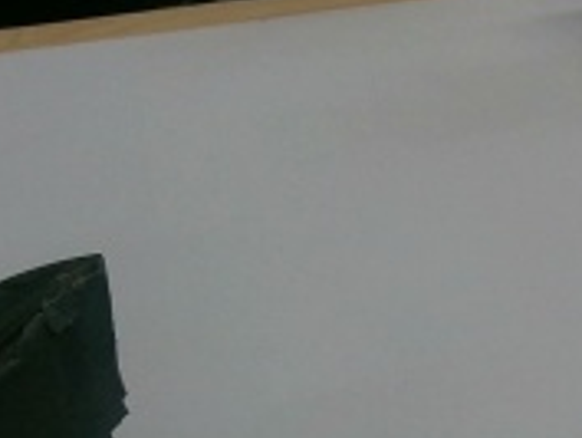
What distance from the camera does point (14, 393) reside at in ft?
0.240

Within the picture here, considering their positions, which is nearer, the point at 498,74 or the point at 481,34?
the point at 498,74

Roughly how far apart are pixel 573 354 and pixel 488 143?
0.409 ft

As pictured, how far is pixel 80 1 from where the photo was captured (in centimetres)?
170.6

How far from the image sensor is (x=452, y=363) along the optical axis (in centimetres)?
20.1

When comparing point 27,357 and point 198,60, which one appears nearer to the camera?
point 27,357

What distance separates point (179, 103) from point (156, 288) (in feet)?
0.437

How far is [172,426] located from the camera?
0.194 metres

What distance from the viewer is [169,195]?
28.5cm

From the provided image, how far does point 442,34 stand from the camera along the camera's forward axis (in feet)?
1.313

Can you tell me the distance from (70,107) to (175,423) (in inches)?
7.96

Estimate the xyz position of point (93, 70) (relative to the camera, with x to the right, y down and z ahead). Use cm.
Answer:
(-9.7, -7.4, 38.5)

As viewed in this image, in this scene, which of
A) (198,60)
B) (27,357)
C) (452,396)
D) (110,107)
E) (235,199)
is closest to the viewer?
(27,357)

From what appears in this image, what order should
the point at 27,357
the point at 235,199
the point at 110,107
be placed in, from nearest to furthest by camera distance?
the point at 27,357 → the point at 235,199 → the point at 110,107

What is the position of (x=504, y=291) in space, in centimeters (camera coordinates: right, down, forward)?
(6.9, 2.3, 22.4)

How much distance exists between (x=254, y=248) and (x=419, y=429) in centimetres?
9.5

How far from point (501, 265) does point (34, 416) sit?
186mm

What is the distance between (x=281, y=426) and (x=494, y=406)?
5.8 centimetres

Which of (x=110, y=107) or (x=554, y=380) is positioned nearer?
(x=554, y=380)

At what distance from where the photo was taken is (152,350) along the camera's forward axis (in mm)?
217

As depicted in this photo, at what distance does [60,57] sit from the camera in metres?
0.401

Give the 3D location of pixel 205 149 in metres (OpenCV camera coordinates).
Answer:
(-0.034, -0.029, 0.312)

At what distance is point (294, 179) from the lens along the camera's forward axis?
0.287m
